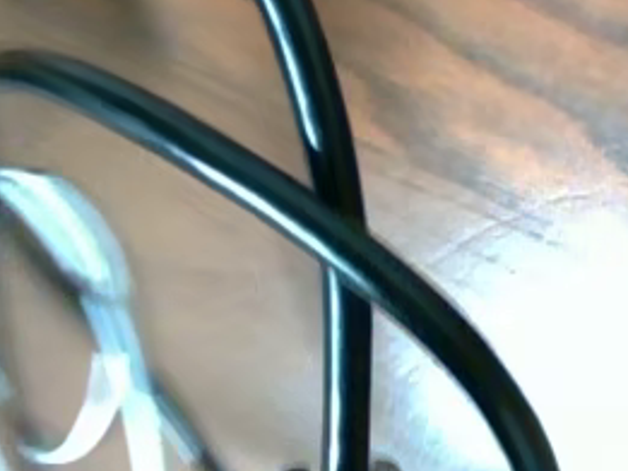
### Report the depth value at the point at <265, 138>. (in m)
0.179 m or so.

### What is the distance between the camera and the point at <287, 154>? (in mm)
It's roughly 176 mm from the lens.

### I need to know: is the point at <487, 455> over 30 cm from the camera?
no

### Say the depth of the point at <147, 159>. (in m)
0.207 m, roughly.

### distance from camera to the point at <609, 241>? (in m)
Roughly 0.132 m from the viewpoint.

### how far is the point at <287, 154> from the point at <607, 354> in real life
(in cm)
That's roughly 8.0 cm.

